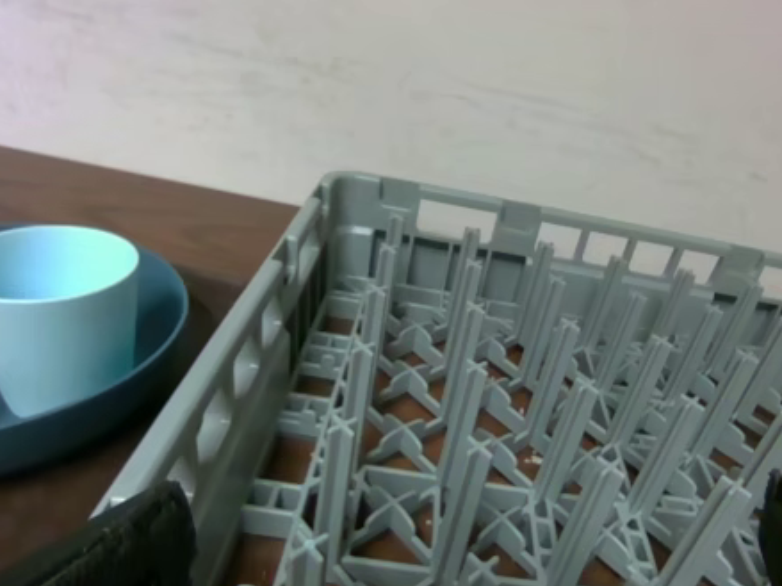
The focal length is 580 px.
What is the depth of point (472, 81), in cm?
53.6
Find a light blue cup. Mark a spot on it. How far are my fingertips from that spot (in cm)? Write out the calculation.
Where the fingertips would meet: at (462, 530), depth: about 9.5 cm
Light blue cup: at (38, 278), depth: about 29.2 cm
Forward = object depth - fingertip depth = 29.2 - 9.5 = 19.7 cm
Right of the fingertips: about -21.6 cm
Down from the fingertips: about -5.5 cm
Total distance = sqrt(forward^2 + right^2 + down^2) = sqrt(19.7^2 + (-21.6)^2 + (-5.5)^2) = 29.7 cm
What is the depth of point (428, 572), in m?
0.26
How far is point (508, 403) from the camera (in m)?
0.36
